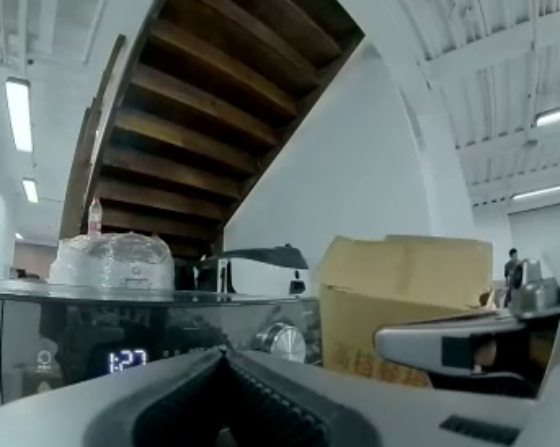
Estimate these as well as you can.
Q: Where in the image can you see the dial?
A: column 283, row 340
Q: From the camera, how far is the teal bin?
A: I can't find the teal bin in this picture.
